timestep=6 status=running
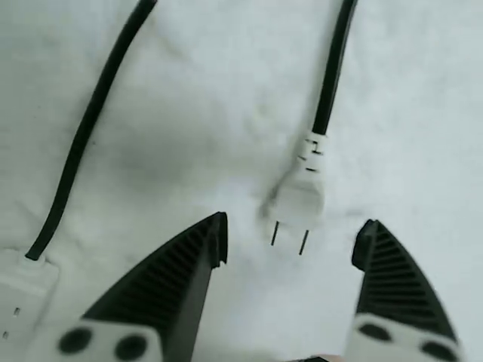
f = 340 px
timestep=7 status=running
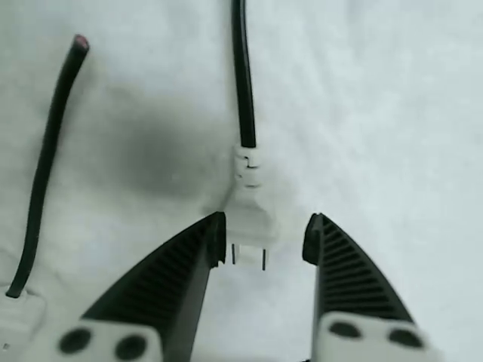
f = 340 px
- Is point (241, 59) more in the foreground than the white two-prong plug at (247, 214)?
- yes
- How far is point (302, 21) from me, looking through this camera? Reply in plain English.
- Its depth is about 90 millimetres.
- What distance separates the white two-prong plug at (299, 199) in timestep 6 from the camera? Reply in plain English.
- The camera is 139 millimetres from the white two-prong plug at (299, 199) in timestep 6.
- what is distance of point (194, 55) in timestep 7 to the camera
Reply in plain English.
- Maybe 96 millimetres.
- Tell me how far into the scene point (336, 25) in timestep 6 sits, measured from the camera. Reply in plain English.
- 105 millimetres or so.
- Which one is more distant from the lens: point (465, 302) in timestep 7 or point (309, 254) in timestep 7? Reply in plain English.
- Point (465, 302) in timestep 7 lies farther out.
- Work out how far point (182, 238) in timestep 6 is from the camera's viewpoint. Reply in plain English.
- About 114 millimetres.
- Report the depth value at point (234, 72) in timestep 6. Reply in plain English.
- Looks like 113 millimetres.
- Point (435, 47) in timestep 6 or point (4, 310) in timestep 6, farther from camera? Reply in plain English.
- Point (4, 310) in timestep 6 lies farther out.
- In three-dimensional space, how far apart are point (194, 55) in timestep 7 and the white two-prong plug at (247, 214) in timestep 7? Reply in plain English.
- It's about 60 millimetres.
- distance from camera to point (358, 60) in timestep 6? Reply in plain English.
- I'd say 110 millimetres.
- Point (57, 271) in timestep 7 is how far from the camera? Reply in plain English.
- Its depth is about 154 millimetres.
